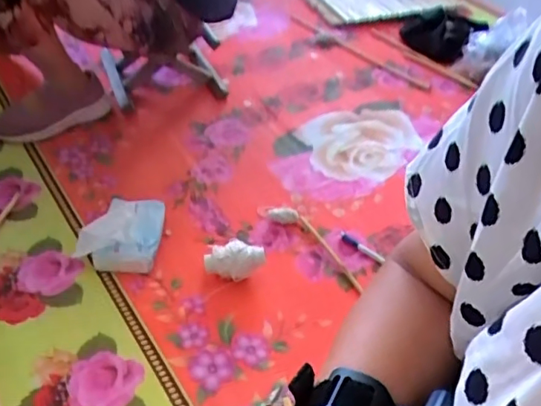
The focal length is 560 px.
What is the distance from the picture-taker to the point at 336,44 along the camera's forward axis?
207.7 cm

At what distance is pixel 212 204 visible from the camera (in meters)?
1.224

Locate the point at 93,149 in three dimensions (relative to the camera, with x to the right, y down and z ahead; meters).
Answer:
(-0.422, -0.128, 1.330)

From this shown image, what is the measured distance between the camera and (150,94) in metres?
1.815

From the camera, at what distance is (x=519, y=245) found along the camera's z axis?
0.283 m

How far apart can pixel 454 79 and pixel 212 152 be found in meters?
0.832

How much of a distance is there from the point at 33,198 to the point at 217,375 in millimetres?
552

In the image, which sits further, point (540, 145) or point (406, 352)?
point (406, 352)

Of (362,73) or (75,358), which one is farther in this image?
(362,73)

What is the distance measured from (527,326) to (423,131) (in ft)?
4.346

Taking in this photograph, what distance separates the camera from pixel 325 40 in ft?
6.721

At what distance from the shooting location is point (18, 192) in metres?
1.142

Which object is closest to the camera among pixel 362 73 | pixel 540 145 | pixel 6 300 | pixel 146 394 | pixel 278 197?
pixel 540 145

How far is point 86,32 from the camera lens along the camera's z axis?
1284 millimetres

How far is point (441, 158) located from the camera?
36.3 cm

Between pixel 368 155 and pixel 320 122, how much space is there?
0.213 m

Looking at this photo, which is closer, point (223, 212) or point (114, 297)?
point (114, 297)

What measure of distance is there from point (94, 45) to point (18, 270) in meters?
0.665

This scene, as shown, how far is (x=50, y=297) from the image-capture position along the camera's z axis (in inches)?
36.82

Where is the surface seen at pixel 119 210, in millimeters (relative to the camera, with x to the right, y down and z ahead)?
(-285, 13, 1053)

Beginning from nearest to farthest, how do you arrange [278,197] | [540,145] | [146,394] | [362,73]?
[540,145]
[146,394]
[278,197]
[362,73]

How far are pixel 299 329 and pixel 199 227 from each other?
31.8 cm

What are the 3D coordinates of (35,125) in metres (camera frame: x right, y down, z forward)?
(-0.628, -0.207, 1.493)
